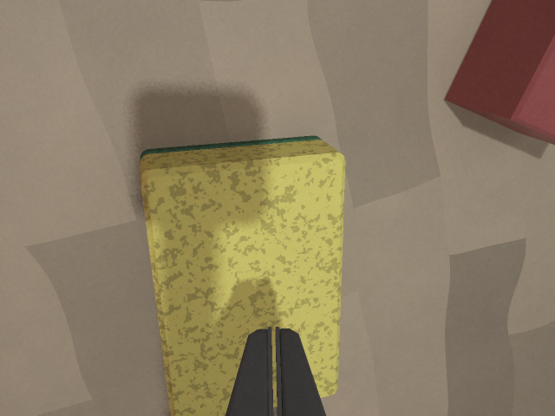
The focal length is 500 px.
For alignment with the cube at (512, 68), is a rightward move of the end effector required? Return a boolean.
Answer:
true
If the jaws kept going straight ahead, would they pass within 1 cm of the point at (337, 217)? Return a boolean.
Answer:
false
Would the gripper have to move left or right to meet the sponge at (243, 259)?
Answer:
Confirmed: left.
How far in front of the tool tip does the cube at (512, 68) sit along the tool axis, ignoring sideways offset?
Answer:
Approximately 9.4 cm.
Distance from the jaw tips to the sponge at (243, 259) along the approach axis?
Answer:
Still 5.2 cm.
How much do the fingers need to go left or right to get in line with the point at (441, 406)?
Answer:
For the point at (441, 406): 9.3 cm right.
